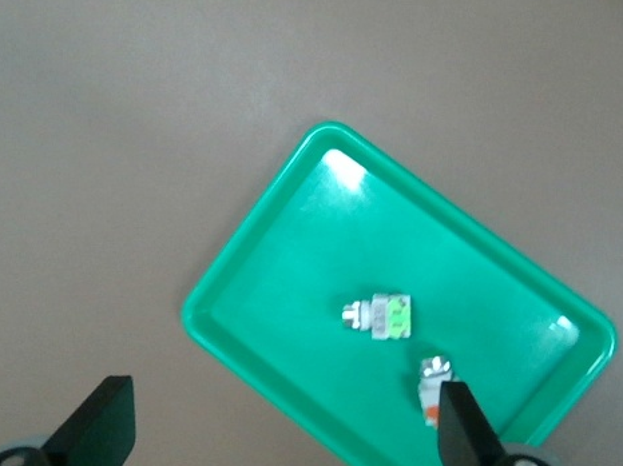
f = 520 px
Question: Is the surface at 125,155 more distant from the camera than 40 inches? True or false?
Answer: false

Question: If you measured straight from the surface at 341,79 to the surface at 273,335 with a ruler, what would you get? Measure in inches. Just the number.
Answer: 10

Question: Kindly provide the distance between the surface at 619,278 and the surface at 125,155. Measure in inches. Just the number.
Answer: 19

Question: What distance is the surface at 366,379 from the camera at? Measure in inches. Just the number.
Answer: 20

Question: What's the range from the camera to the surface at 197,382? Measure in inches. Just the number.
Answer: 21

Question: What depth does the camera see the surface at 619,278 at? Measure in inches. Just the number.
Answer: 18

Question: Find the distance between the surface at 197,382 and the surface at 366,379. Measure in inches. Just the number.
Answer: 7

